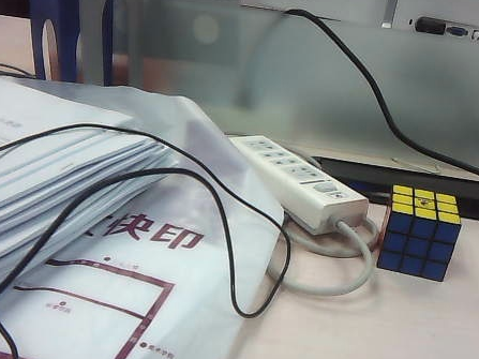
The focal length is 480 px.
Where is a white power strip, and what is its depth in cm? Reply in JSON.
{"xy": [317, 200], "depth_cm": 43.5}
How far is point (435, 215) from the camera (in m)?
0.40
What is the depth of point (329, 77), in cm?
63.3
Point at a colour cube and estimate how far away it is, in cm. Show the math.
Position in the image: (421, 224)
Opposite edges: (410, 273), (429, 191)
Apparent span = sqrt((429 - 410)^2 + (273 - 191)^2) = 84 px
Real span ≈ 7.7 cm
Distance = focal length * real span / apparent span = 480 * 7.7 / 84 = 44.0 cm
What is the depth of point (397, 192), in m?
0.44
